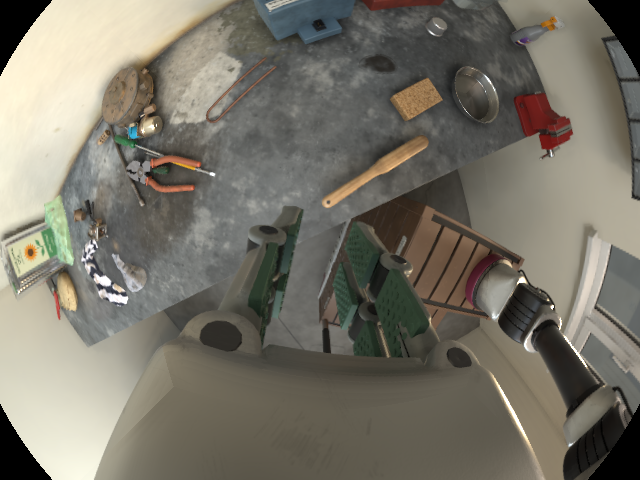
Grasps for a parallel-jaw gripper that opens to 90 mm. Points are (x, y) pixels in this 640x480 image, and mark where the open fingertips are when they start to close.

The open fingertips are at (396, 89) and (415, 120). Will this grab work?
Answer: Yes

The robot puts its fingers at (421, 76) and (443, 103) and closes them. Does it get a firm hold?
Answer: No

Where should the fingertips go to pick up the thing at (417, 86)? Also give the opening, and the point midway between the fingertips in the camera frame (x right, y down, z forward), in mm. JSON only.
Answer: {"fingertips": [[404, 85], [425, 115]], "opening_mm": 82, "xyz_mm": [212, -311, 380]}

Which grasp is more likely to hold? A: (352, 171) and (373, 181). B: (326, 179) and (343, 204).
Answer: A

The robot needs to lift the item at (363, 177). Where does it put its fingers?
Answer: [[369, 159], [381, 179]]

